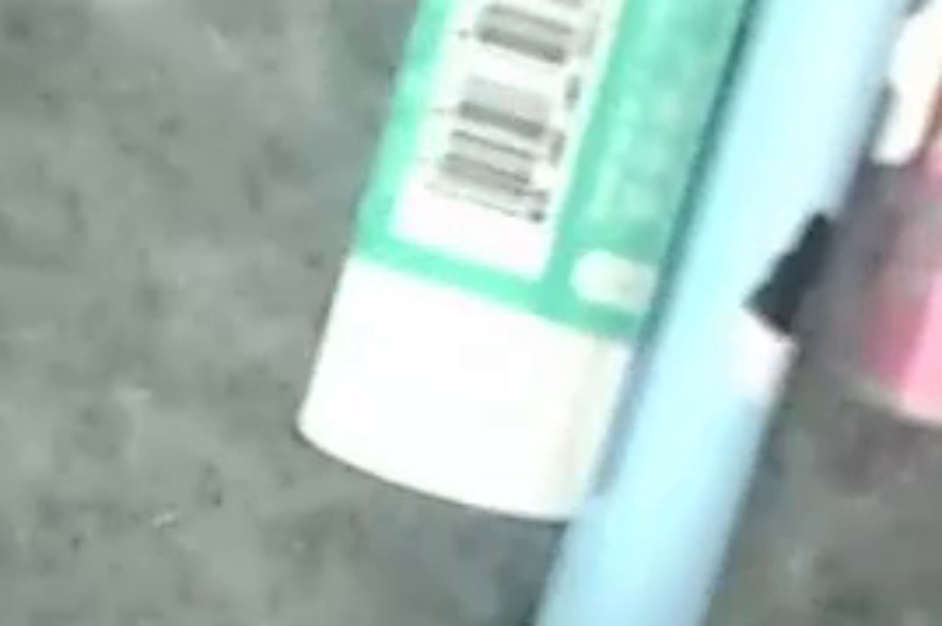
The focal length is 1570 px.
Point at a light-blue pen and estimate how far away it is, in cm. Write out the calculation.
Location: (632, 505)
Edge pixels: (619, 430), (752, 476)
Size in the image = √((752 − 619)² + (476 − 430)²) = 141 px
Actual size ≈ 1.0 cm
Depth = focal length × actual size ÷ size in the image = 1570 × 1.0 ÷ 141 = 11.1 cm
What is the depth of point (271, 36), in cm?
10.9
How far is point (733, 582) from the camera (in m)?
0.12
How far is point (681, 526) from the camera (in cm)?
10.8
